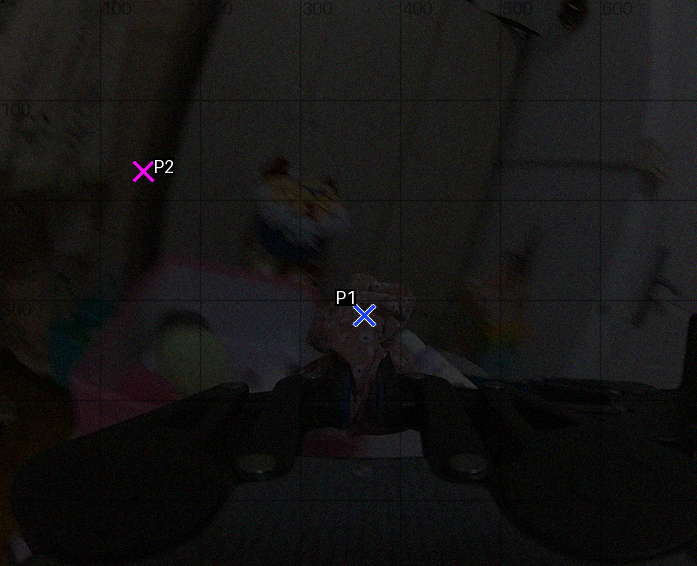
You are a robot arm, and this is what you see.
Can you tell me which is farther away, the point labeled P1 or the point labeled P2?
the point labeled P2

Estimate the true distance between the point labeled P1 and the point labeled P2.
49.1 inches

